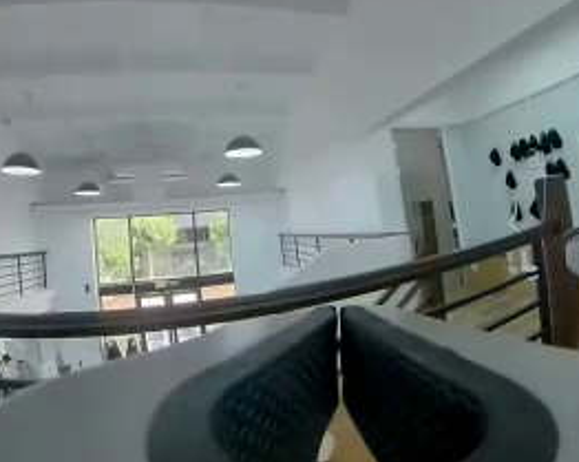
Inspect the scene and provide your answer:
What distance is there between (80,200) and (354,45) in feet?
19.419

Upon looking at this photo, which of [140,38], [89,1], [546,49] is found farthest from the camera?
[140,38]

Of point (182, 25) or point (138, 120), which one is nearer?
point (182, 25)

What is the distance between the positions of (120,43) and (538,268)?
4863mm

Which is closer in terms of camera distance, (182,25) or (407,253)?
(407,253)

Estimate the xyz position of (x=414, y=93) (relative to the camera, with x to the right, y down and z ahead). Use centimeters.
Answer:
(112.3, -120.9, 267.9)

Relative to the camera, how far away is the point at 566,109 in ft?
8.952

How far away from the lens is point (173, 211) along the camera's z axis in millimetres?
6574

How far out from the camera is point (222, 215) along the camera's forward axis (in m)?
6.881

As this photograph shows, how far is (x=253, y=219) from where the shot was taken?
6911mm

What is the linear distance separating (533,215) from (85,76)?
6158 mm

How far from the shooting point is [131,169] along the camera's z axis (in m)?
6.360

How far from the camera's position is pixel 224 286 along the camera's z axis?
6.977m

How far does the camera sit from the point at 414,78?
2.611 m

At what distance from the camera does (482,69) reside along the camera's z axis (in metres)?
2.090

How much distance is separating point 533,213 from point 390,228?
1818 mm

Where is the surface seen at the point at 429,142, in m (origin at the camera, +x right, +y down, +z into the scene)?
(1.944, -1.177, 4.238)

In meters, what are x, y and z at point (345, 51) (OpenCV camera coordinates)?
(0.659, -2.155, 3.595)

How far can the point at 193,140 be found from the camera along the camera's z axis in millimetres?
6402

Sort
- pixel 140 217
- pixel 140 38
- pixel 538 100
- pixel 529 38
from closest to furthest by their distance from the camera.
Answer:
1. pixel 529 38
2. pixel 538 100
3. pixel 140 38
4. pixel 140 217

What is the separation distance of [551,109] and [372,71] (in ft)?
7.046

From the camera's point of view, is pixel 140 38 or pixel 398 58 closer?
pixel 398 58

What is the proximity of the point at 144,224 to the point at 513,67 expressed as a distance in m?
6.619
